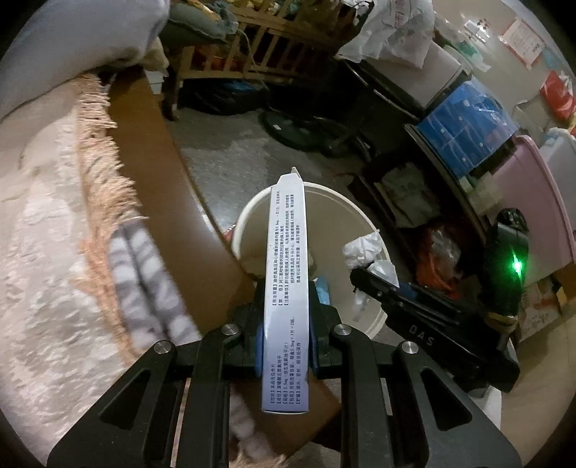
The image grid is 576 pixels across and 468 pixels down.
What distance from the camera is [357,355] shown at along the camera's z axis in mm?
62

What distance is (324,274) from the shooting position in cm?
47.7

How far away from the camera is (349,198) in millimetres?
975

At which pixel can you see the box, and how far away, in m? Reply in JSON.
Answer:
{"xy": [286, 288], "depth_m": 0.087}

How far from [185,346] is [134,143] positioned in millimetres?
191

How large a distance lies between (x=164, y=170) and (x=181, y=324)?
0.425 feet

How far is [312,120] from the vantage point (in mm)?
1090

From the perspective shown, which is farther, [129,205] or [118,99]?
[118,99]

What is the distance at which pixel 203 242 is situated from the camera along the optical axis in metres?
0.15

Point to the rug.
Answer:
(47, 215)

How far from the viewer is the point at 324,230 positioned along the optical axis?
427mm

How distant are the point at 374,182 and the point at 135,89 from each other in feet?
3.07

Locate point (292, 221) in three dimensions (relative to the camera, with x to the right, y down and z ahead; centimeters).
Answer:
(0.4, -0.6, 10.2)

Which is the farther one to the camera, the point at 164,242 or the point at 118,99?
the point at 118,99

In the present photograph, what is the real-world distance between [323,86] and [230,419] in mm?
1151

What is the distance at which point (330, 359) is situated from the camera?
0.07 metres

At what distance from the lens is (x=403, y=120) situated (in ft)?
2.54

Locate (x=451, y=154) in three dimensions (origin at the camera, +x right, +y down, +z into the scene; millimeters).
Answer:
(606, -292, 598)

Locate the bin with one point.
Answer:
[364, 230]

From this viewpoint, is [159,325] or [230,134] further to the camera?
[230,134]
